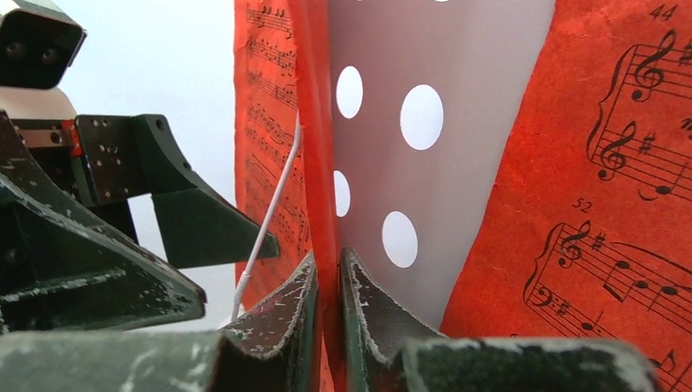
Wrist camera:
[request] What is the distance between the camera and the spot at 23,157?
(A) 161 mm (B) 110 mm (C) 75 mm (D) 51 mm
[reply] A
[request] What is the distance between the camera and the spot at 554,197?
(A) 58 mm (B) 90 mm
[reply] B
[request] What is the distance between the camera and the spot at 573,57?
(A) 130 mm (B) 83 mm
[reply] B
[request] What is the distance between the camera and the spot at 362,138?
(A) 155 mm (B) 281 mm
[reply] A
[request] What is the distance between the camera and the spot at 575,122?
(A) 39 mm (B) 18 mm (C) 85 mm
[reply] C
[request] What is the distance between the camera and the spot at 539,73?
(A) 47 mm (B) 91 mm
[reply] B
